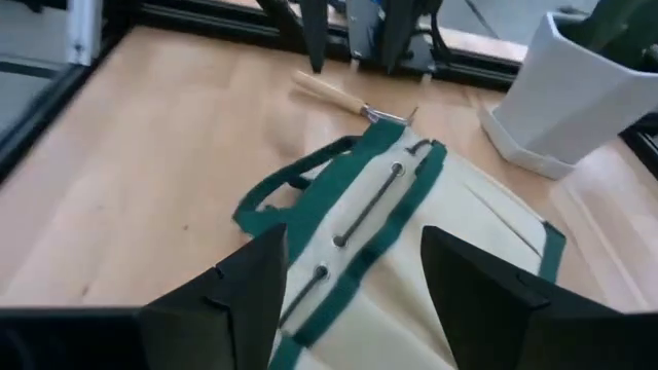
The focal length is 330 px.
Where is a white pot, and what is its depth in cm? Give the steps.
Location: (579, 97)
Opposite edges: (523, 166), (602, 57)
Size in the image = √((602 - 523)² + (166 - 57)²) = 135 px
True size ≈ 13.5 cm
Distance from the camera = focal length · true size / size in the image = 330 · 13.5 / 135 = 33.0 cm
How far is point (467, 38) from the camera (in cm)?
60.7
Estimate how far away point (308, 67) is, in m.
0.449
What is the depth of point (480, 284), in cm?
7.2
